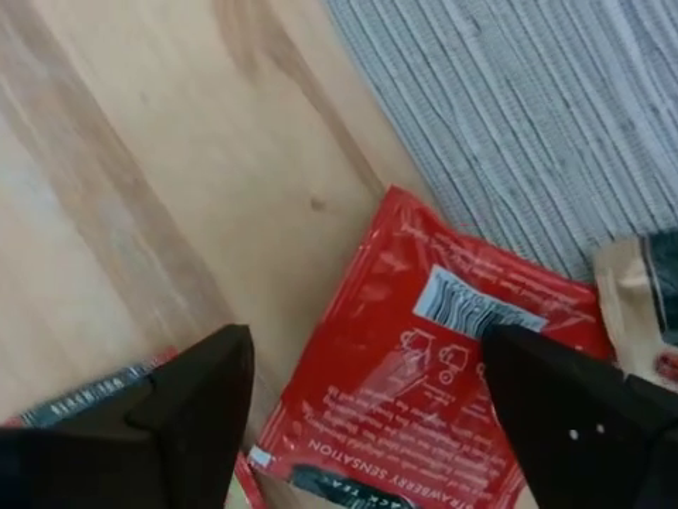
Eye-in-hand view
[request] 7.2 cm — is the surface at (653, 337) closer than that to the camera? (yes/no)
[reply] No
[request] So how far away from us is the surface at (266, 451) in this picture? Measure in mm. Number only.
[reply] 109
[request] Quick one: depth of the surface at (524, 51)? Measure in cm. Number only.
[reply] 10.0
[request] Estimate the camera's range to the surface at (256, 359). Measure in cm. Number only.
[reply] 12.1
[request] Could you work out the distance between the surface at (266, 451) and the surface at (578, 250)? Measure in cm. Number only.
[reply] 8.8
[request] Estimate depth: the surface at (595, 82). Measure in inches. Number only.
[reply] 3.9
